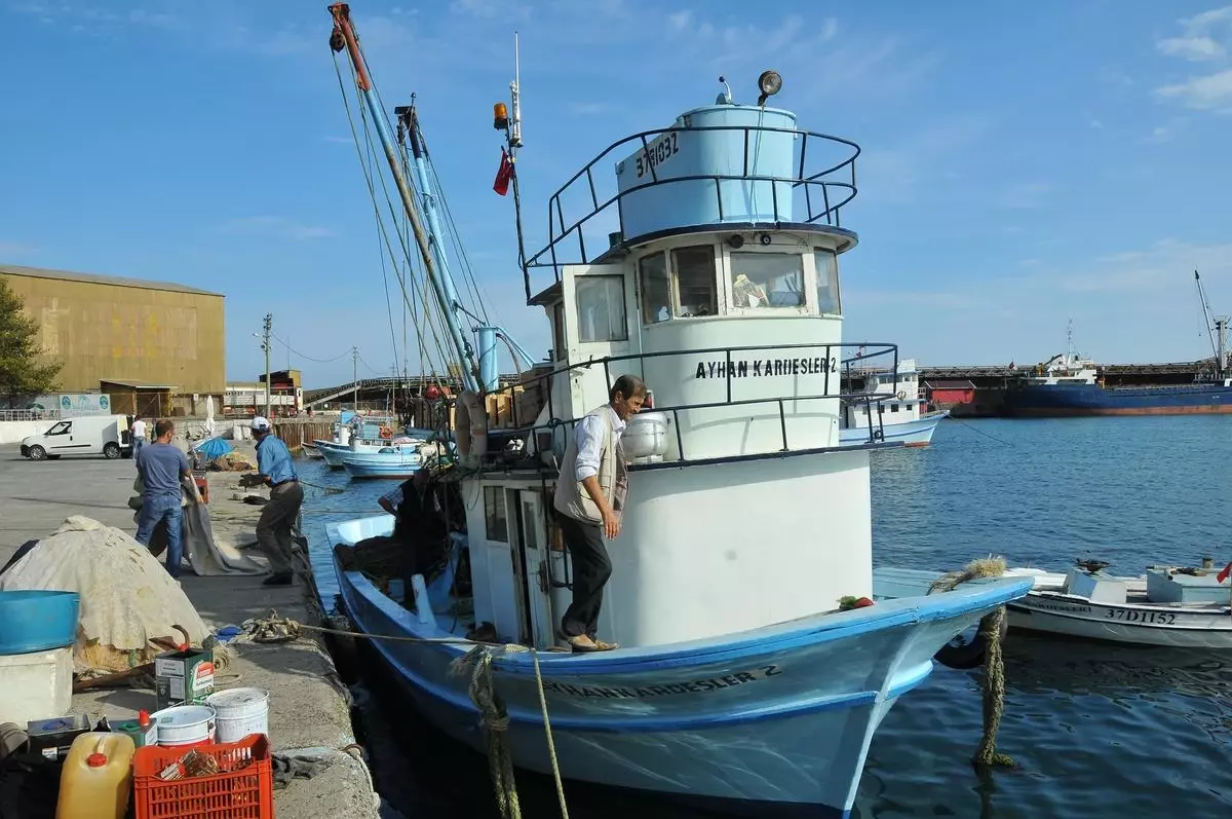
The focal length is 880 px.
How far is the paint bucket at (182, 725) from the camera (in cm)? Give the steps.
Opposite edges: (154, 728), (215, 721)
Actual span ≈ 33.1 cm
Span in the image = sqrt((215 - 154)^2 + (728 - 721)^2) = 61 px
Distance = focal length * actual span / span in the image = 880 * 33.1 / 61 = 477.5 cm
